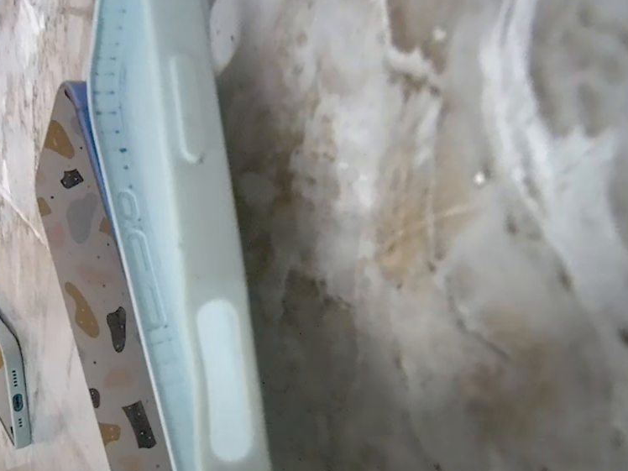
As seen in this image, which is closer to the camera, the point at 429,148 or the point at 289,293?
the point at 429,148

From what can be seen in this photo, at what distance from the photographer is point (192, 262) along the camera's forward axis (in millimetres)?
82

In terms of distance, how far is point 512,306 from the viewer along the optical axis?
3.00 inches

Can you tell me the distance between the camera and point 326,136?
10.2cm

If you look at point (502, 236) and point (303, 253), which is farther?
point (303, 253)

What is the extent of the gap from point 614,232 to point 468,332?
23 mm

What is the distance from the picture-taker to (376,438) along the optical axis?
0.319ft

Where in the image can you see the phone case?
(191, 211)

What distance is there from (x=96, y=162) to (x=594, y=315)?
139mm

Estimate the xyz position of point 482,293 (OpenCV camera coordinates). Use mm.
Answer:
(23, 8, 80)

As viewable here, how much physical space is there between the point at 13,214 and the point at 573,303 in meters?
0.307

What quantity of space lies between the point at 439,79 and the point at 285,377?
63 millimetres

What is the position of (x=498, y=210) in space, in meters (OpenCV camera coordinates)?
(0.024, -0.002, 0.077)

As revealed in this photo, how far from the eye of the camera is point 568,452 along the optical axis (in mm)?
71

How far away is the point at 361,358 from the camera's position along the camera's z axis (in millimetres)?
99

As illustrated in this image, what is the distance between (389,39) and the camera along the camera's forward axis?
89 mm

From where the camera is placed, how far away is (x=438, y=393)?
0.086m
